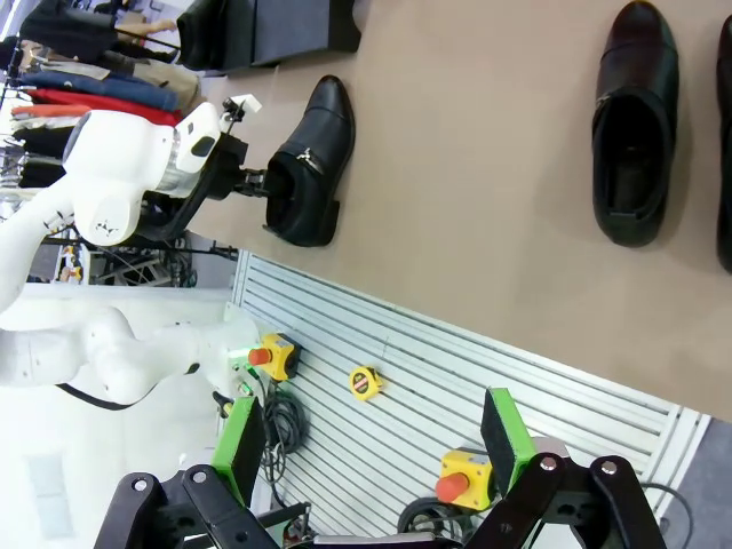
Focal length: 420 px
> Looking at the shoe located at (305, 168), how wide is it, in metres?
~0.103 m.
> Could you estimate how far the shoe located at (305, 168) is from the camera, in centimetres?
~56.5 cm.
